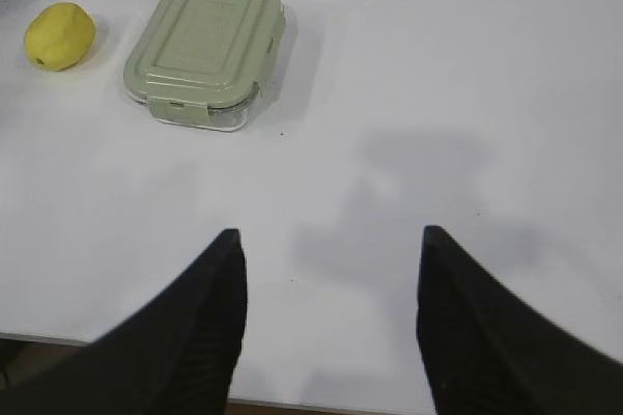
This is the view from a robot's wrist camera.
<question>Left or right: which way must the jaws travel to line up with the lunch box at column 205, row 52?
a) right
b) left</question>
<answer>b) left</answer>
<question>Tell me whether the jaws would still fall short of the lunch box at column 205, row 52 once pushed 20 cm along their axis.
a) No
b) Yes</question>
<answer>b) Yes</answer>
